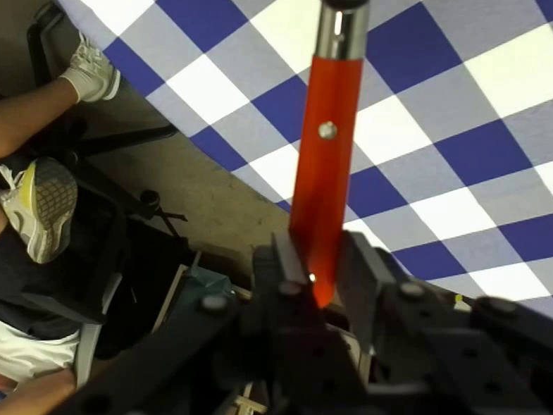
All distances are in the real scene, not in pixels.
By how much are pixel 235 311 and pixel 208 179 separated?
158.0cm

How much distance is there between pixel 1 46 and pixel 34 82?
139mm

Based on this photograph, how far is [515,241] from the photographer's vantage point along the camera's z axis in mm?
396

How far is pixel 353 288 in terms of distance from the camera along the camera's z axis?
0.498ft

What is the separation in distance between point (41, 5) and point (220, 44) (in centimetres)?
125.2

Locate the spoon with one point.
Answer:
(330, 145)

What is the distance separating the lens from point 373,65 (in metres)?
0.310

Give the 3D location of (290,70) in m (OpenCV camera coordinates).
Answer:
(0.008, -0.086, 0.327)

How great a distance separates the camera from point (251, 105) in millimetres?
356

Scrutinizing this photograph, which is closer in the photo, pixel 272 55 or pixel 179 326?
pixel 179 326

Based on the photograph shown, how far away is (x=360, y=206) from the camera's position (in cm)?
40.8

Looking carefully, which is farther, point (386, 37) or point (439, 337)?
point (386, 37)

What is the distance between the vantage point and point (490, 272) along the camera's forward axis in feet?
1.409

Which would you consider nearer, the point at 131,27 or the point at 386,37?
the point at 386,37

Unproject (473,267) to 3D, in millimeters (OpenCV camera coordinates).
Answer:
(155, 48, 431)

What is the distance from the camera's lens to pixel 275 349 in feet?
0.337

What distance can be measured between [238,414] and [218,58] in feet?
5.300

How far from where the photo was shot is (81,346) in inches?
55.88
